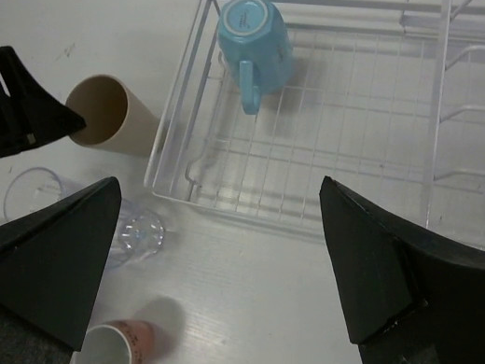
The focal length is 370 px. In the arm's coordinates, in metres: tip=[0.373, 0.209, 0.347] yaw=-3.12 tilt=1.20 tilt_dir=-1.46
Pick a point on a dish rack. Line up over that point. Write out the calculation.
Dish rack: pixel (398, 106)
Where the gripper would land: (287, 237)
Offset right in the image ≈ 0.152 m
Offset up in the image ≈ 0.164 m
Image right, in the arm's axes = (cos(yaw), sin(yaw)) = (cos(-3.12), sin(-3.12)) = (-1.000, -0.022)
Image up, in the arm's axes = (-sin(yaw), cos(yaw)) = (0.022, -1.000)
Move = offset right × image right + offset up × image up = 0.152 × (-1.000, -0.022) + 0.164 × (0.022, -1.000) = (-0.148, -0.167) m
Goal = tip + move = (0.373, 0.209) + (-0.148, -0.167) = (0.225, 0.042) m
Distance to move = √((-0.148)² + (-0.167)²) = 0.223 m
Lined up before moving (within 0.02 m)? 0.223 ≥ 0.02, so no
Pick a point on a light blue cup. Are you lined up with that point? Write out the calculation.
Light blue cup: pixel (254, 41)
Where the gripper would land: (287, 237)
Offset right in the image ≈ -0.014 m
Offset up in the image ≈ 0.187 m
Image right, in the arm's axes = (cos(yaw), sin(yaw)) = (cos(-3.12), sin(-3.12)) = (-1.000, -0.022)
Image up, in the arm's axes = (-sin(yaw), cos(yaw)) = (0.022, -1.000)
Move = offset right × image right + offset up × image up = -0.014 × (-1.000, -0.022) + 0.187 × (0.022, -1.000) = (0.018, -0.187) m
Goal = tip + move = (0.373, 0.209) + (0.018, -0.187) = (0.391, 0.022) m
Distance to move = √(0.018² + (-0.187)²) = 0.188 m
Lined up (within 0.02 m)? 0.188 ≥ 0.02, so no
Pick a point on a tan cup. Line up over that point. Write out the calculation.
Tan cup: pixel (90, 98)
Where the gripper would land: (287, 237)
Offset right in the image ≈ -0.227 m
Offset up in the image ≈ 0.161 m
Image right, in the arm's axes = (cos(yaw), sin(yaw)) = (cos(-3.12), sin(-3.12)) = (-1.000, -0.022)
Image up, in the arm's axes = (-sin(yaw), cos(yaw)) = (0.022, -1.000)
Move = offset right × image right + offset up × image up = -0.227 × (-1.000, -0.022) + 0.161 × (0.022, -1.000) = (0.231, -0.156) m
Goal = tip + move = (0.373, 0.209) + (0.231, -0.156) = (0.604, 0.053) m
Distance to move = √(0.231² + (-0.156)²) = 0.279 m
Lined up before moving (within 0.02 m)? 0.279 ≥ 0.02, so no
